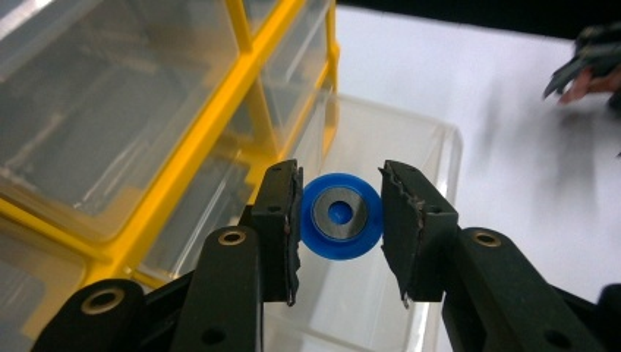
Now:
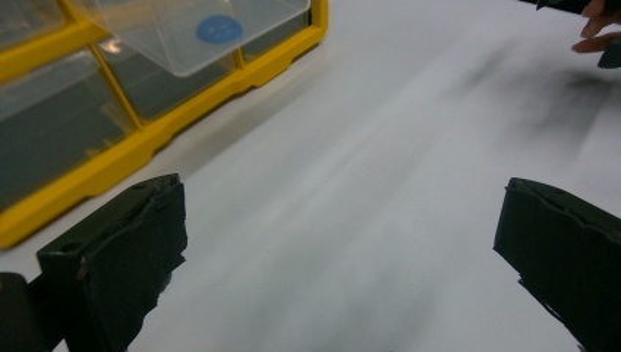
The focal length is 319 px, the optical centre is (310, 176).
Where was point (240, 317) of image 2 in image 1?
out of view
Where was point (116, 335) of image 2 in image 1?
on the gripper
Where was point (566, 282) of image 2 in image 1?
on the gripper
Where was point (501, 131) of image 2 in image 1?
[532, 198]
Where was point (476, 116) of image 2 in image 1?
[507, 187]
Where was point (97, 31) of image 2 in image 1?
hidden
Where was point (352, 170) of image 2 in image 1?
hidden
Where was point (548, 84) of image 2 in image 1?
[544, 130]
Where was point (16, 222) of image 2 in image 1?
out of view
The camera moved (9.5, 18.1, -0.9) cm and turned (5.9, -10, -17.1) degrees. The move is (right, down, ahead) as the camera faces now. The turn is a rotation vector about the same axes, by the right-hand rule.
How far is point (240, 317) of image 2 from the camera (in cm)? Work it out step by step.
Same point in image 1: out of view, so can't triangulate
Depth: about 20.4 cm
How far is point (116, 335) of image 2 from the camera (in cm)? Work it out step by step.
Same point in image 1: it moves with the camera, so can't triangulate
Depth: about 6.2 cm
